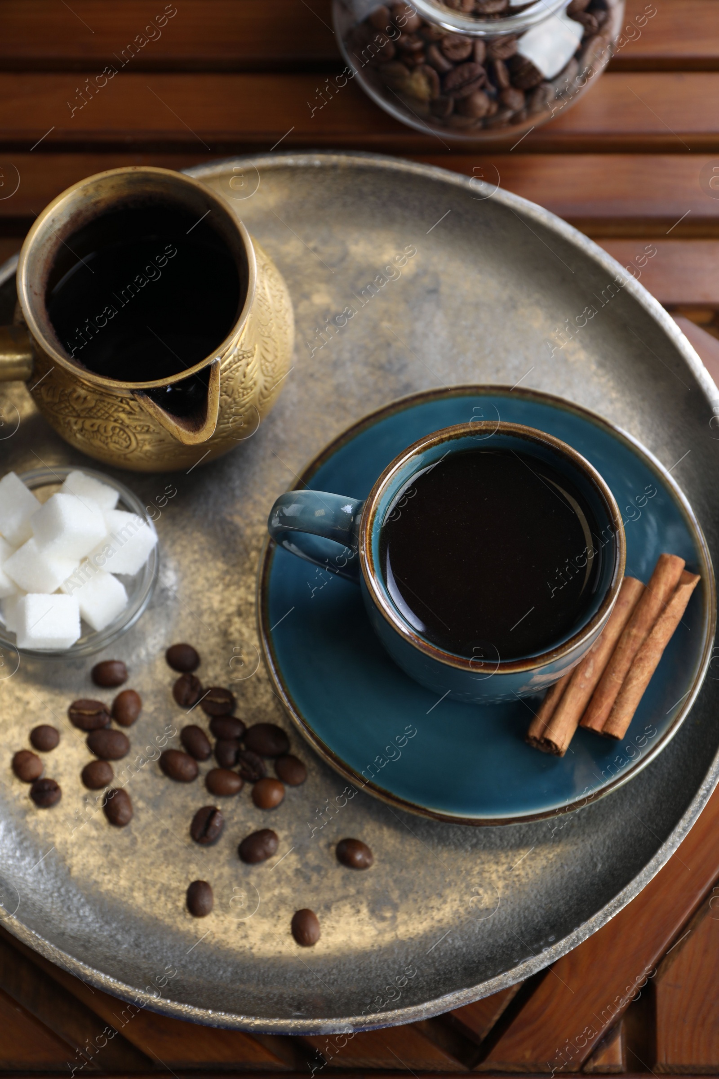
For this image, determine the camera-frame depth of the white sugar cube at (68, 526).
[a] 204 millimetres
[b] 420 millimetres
b

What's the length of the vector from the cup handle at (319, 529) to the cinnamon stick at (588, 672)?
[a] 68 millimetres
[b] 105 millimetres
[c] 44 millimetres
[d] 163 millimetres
b

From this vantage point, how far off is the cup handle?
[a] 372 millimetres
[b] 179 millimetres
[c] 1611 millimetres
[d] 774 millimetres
a

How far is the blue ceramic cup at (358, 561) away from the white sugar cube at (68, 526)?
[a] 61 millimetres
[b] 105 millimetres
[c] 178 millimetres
b

